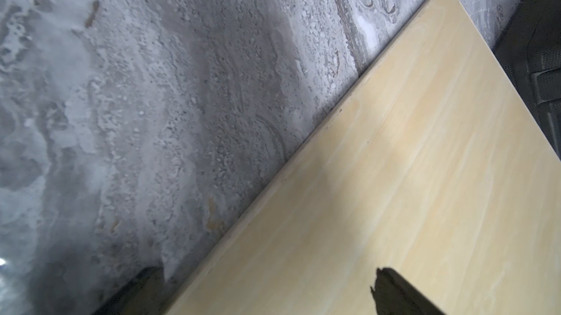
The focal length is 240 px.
Measured sideways from the fingers, the position of the board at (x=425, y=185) is 103 millimetres right.
